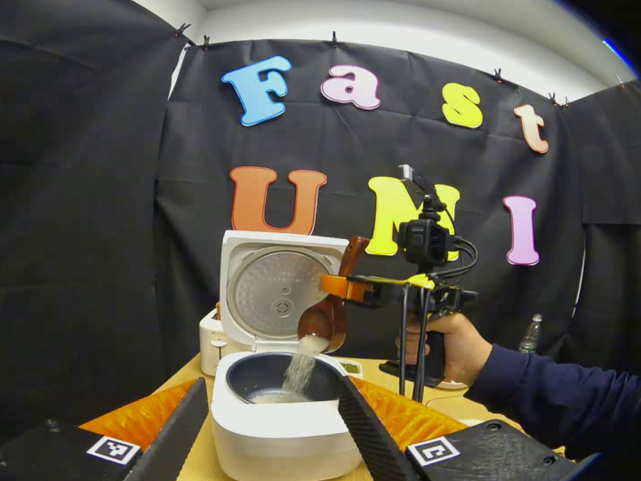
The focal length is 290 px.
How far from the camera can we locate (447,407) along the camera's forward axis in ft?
1.73

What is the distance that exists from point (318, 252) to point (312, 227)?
17.58 inches

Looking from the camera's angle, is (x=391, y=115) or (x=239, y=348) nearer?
(x=239, y=348)

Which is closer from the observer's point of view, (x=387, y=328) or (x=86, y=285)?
(x=86, y=285)

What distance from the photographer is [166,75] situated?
79.0 centimetres

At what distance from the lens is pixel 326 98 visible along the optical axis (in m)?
0.92

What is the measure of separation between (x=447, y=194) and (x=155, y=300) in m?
1.11

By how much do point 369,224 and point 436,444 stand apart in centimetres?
89.3

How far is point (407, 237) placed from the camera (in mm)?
317

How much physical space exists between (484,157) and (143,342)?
57.75 inches

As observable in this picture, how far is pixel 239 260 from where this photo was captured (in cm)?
45.7

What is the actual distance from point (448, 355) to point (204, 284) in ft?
2.61

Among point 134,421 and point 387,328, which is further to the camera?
point 387,328

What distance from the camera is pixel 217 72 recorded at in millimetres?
877

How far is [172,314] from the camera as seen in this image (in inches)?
33.54

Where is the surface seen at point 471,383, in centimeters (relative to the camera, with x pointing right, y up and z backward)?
(18.1, -18.0, -25.4)

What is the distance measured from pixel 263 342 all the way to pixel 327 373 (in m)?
0.14

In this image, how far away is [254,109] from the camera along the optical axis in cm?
90.0

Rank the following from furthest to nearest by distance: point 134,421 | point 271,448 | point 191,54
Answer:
point 191,54 → point 271,448 → point 134,421

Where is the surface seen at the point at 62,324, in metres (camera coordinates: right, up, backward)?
(-0.707, -0.254, -0.505)

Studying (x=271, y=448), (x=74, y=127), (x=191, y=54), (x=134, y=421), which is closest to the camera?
(x=134, y=421)

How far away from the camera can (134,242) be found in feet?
2.48

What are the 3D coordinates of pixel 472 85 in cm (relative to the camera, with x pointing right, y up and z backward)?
(68.5, 77.3, -92.9)
